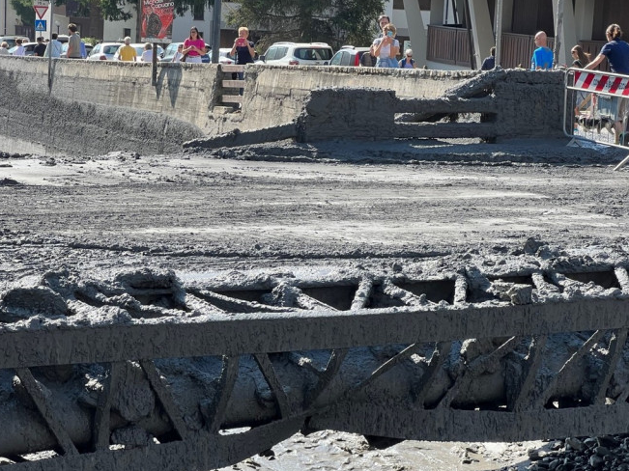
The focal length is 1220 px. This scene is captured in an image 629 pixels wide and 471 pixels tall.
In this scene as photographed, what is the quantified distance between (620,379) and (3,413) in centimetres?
379

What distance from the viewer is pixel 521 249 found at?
28.7 feet

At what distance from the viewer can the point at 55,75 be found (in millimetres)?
33656

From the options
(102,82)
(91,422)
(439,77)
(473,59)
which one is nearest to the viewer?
(91,422)

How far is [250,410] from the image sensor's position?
22.2 ft

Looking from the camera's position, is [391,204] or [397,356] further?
[391,204]

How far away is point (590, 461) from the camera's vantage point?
9.51 meters

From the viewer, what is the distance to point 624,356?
7.71m

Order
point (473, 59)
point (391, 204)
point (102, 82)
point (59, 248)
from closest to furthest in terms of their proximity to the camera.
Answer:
point (59, 248), point (391, 204), point (102, 82), point (473, 59)

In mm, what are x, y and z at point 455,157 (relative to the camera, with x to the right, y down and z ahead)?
(1780, -982, 15470)

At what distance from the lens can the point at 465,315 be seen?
272 inches

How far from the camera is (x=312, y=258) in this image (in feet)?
28.5

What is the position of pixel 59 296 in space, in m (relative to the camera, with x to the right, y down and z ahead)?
(-1.42, 0.34, 6.77)

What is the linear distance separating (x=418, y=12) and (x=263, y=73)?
1901cm

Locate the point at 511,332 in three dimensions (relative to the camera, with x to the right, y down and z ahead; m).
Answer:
(1.14, 0.56, 7.10)

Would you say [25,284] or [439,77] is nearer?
[25,284]

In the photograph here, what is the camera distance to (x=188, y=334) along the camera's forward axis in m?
6.25

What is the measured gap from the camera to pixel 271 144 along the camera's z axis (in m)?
16.3

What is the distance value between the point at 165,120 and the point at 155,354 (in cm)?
2061

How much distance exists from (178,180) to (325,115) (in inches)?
139

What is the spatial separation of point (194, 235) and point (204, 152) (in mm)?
6578

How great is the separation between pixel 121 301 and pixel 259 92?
628 inches
